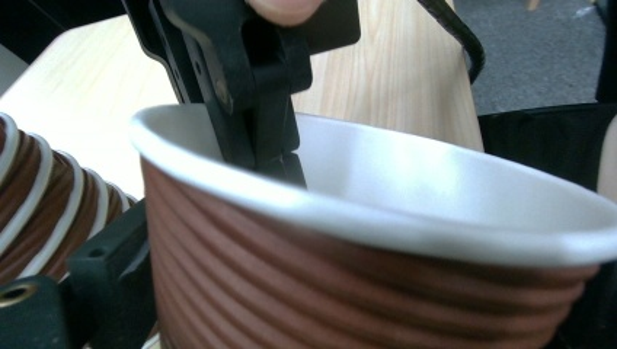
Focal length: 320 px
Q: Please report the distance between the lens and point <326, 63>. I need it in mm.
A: 284mm.
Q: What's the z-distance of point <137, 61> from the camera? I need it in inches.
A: 15.4in.
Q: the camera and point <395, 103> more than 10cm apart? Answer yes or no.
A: Yes.
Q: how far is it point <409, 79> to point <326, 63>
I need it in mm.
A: 78mm.
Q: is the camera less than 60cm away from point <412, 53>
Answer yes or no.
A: Yes.
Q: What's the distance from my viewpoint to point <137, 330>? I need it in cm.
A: 6.6cm.
